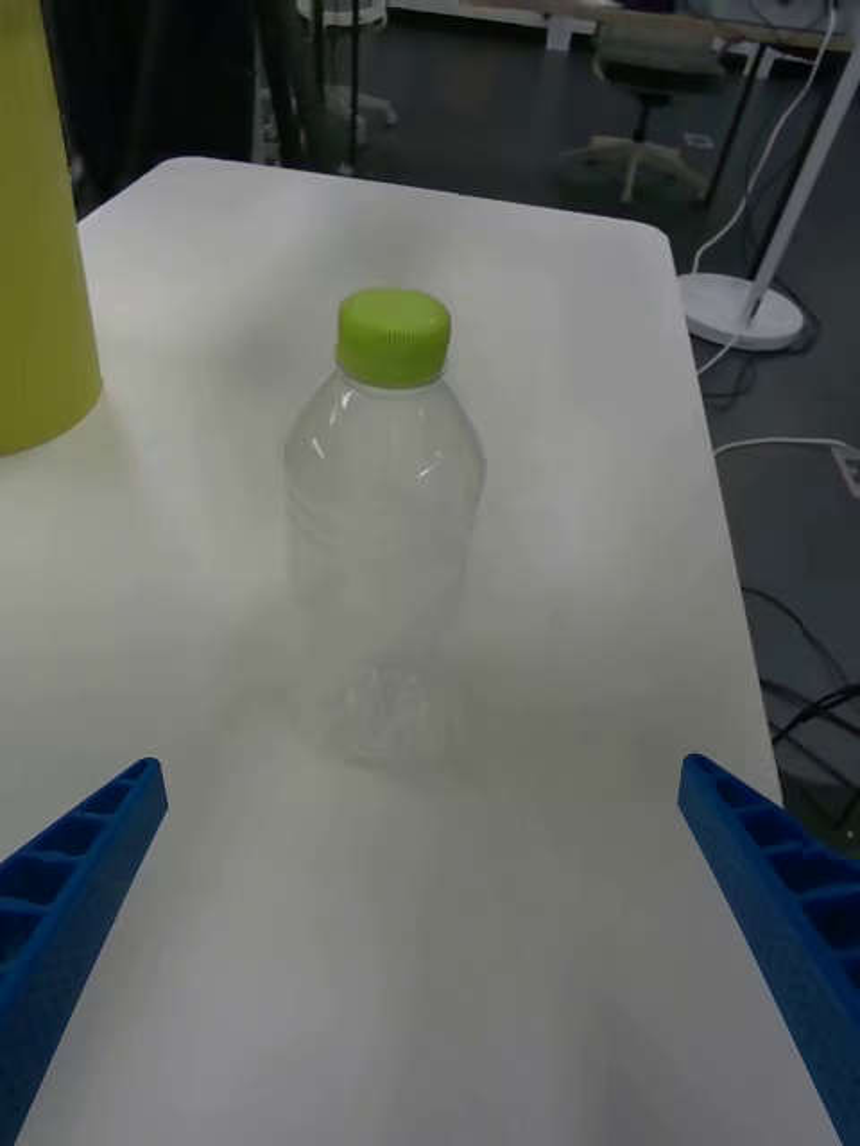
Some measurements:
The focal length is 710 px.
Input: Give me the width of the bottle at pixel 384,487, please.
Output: I'd put it at 60 millimetres.
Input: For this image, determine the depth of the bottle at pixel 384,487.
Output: Maybe 204 millimetres.
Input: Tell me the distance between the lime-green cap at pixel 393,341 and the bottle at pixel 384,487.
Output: It comes to 42 millimetres.
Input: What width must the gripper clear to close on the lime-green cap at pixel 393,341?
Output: 29 millimetres
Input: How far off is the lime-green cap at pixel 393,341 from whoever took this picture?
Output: I'd say 179 millimetres.
